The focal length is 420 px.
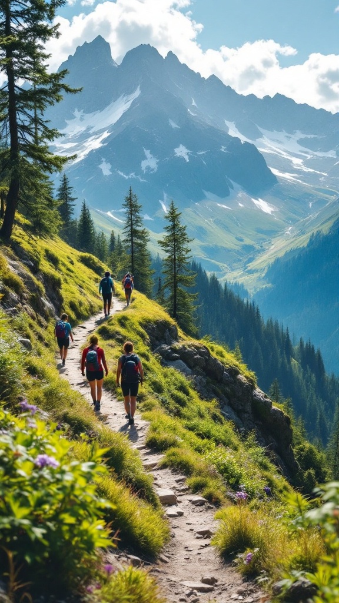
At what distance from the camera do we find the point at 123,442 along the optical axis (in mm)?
9008

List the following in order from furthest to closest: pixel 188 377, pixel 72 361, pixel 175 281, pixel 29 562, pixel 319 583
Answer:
pixel 175 281 > pixel 188 377 > pixel 72 361 > pixel 319 583 > pixel 29 562

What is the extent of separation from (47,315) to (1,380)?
14.3 m

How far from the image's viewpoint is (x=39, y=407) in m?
8.42

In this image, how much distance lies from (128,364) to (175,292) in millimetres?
29517

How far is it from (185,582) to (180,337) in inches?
1040

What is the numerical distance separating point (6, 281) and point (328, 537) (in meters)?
16.2

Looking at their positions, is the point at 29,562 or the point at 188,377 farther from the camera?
the point at 188,377

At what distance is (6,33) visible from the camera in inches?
797

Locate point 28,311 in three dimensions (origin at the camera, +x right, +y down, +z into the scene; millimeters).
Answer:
(-6136, 423, 18141)

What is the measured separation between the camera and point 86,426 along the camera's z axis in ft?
29.0

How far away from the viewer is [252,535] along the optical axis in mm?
6758

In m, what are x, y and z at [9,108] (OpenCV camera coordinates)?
(-7.93, -9.57, 20.69)

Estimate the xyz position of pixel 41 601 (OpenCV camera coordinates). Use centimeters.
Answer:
(-110, 257, 357)

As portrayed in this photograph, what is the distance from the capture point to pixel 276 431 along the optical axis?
99.8 ft

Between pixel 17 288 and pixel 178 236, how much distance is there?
25255 millimetres

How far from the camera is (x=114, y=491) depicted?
6.32 m

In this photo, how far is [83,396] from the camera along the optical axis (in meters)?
13.2

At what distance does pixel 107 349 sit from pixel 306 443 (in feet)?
154

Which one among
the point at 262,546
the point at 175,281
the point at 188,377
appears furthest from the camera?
the point at 175,281

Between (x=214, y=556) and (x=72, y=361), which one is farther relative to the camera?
(x=72, y=361)

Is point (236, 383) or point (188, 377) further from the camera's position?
point (236, 383)

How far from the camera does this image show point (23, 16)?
20.2 m
